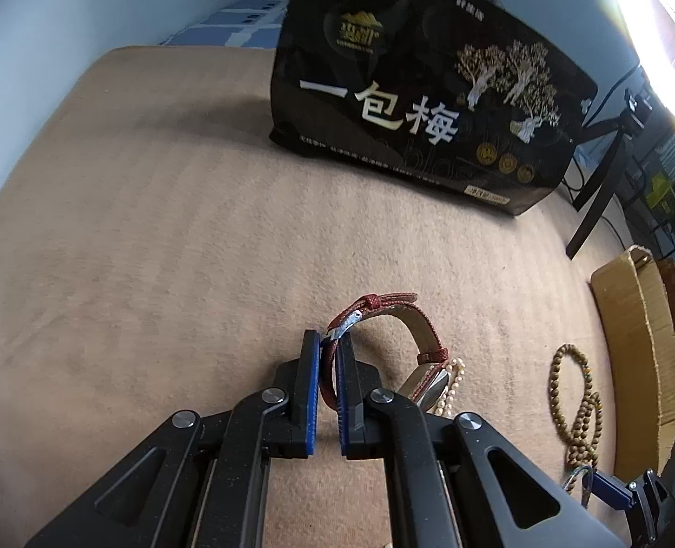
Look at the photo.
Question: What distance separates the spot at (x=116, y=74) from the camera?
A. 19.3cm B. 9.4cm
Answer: A. 19.3cm

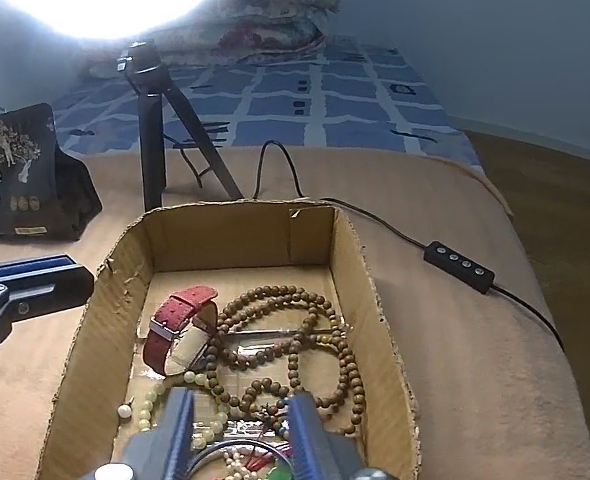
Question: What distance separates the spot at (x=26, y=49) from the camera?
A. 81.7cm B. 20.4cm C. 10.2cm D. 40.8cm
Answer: A. 81.7cm

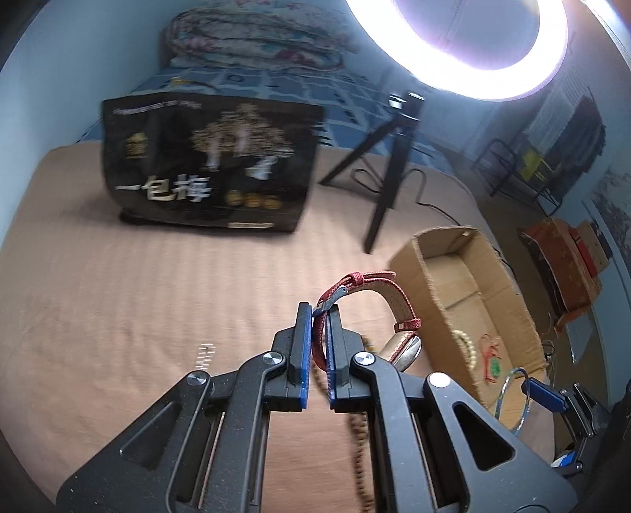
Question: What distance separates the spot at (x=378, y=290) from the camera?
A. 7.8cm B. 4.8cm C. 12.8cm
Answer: C. 12.8cm

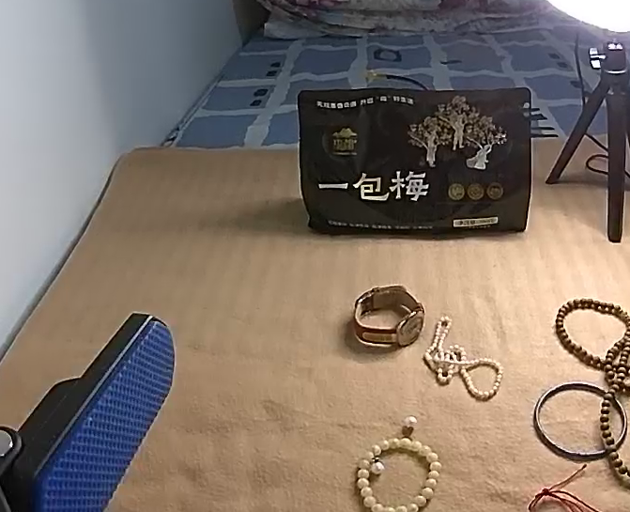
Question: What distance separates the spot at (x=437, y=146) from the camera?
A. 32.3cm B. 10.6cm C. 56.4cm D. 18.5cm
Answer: C. 56.4cm

